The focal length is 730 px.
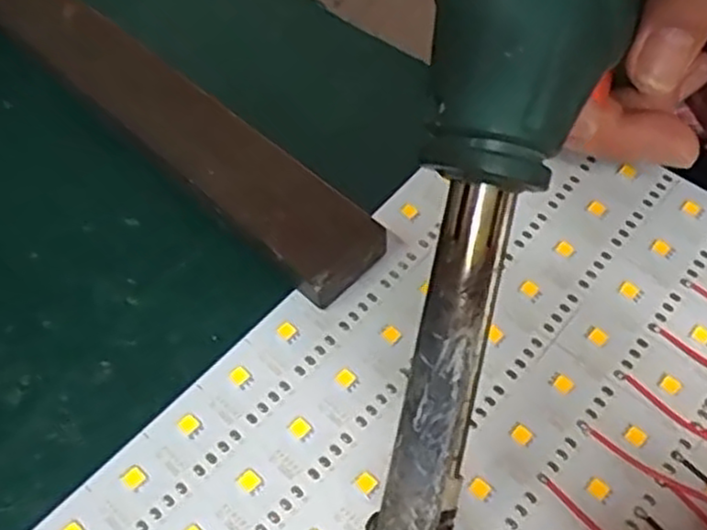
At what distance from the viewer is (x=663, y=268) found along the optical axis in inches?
8.88

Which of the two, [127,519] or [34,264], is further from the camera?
[34,264]

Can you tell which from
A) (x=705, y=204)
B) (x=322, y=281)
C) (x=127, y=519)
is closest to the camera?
(x=127, y=519)

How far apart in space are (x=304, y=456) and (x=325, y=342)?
0.114 ft

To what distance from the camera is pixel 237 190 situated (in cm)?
23.3

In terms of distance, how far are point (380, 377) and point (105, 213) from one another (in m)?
0.108

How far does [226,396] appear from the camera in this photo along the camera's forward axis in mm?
211

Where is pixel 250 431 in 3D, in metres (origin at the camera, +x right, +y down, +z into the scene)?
(-0.028, 0.046, 0.205)

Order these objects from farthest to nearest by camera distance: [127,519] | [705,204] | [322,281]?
[705,204] > [322,281] > [127,519]

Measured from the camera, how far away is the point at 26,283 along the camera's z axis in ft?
0.774

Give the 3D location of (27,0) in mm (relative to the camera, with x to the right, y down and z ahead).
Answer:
(-127, -104, 289)

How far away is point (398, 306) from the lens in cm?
22.5

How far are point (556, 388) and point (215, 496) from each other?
99 millimetres

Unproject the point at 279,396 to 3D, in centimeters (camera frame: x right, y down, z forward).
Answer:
(-2.1, 3.8, 21.1)

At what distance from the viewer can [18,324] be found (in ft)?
0.745

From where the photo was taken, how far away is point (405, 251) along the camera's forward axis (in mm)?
236

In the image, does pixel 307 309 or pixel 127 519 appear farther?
pixel 307 309

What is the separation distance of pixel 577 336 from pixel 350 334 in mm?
68

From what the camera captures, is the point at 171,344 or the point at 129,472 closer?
the point at 129,472

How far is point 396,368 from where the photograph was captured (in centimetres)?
21.5

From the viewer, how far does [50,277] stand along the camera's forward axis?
9.33 inches

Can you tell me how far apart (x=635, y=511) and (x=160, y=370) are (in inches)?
5.39

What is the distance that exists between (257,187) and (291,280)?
31 mm
